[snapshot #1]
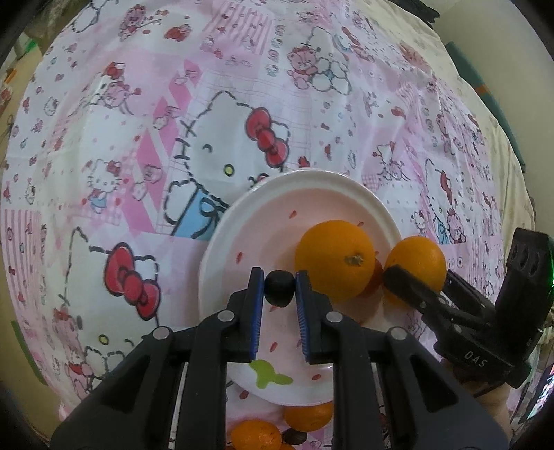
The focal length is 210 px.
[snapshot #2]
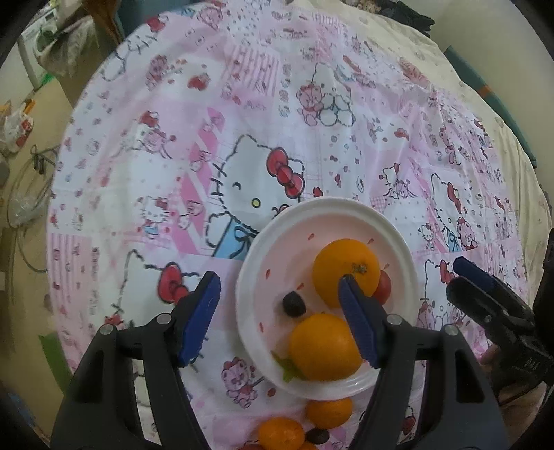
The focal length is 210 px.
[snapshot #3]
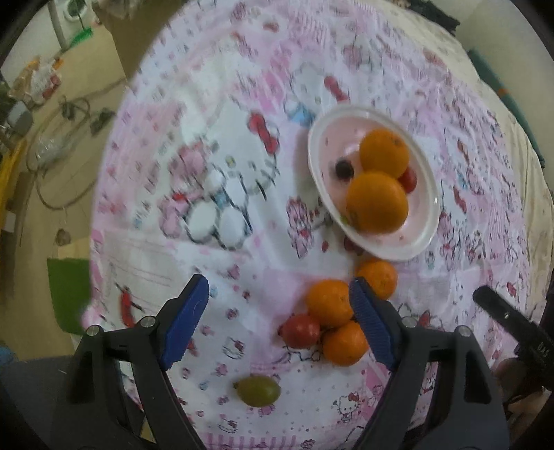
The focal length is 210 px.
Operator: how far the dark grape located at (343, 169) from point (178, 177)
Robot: Straight line: 6.4 in.
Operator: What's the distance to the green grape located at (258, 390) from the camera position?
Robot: Depth: 4.9 in.
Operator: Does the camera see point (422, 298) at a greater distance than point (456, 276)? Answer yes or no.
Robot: No
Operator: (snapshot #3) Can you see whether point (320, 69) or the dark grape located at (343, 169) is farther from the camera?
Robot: Point (320, 69) is the farther one.
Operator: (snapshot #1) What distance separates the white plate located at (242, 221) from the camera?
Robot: 5.7 in from the camera.
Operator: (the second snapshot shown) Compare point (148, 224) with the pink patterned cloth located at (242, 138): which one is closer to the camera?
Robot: Going with point (148, 224).
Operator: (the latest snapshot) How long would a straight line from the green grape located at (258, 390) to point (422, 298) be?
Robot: Around 8.3 in, point to point.
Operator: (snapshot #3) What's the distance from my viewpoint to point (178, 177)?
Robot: Roughly 6.4 in.
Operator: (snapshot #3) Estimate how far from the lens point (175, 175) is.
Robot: Approximately 6.4 in.
